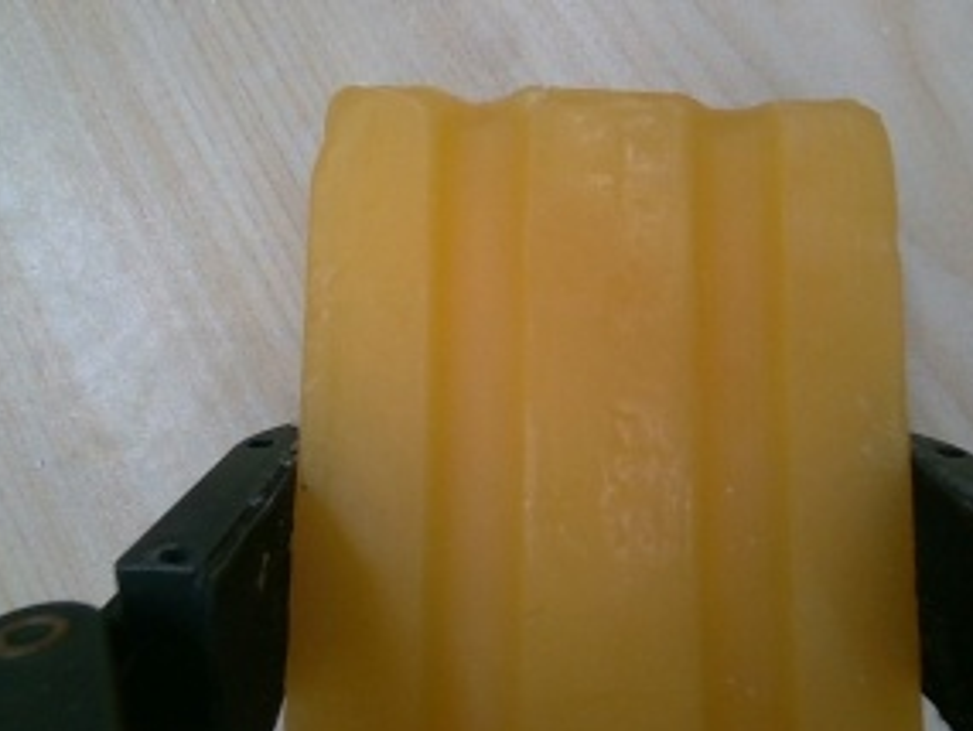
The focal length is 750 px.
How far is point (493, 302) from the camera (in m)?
0.083
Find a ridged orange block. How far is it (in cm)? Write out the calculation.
Position in the image: (605, 616)
Edge pixels: (302, 454), (906, 454)
Size in the image = 906 - 302 = 604 px
Physical size ~ 6.7 cm
Distance = focal length * physical size / size in the image = 750 * 6.7 / 604 = 8.3 cm
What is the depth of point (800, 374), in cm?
8.2
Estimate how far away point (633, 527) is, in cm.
7.8
